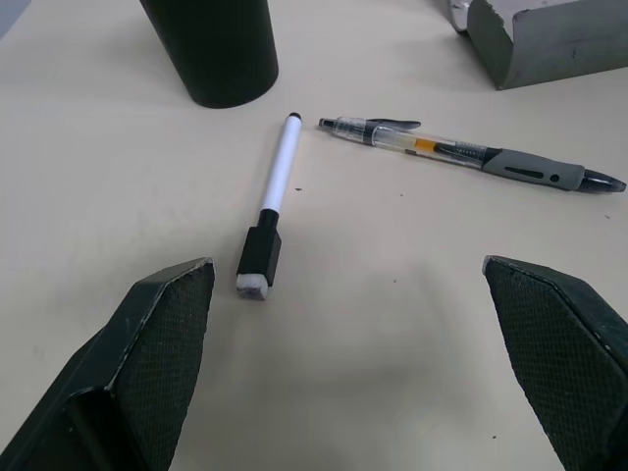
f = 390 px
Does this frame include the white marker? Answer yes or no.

Yes.

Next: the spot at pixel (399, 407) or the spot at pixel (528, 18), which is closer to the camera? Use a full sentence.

Of the spot at pixel (399, 407) and the spot at pixel (528, 18), the camera is closer to the spot at pixel (399, 407).

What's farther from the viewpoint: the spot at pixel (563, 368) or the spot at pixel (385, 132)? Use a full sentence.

From the camera's viewpoint, the farther of the spot at pixel (563, 368) and the spot at pixel (385, 132) is the spot at pixel (385, 132).

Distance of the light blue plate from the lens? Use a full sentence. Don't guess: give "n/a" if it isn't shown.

n/a

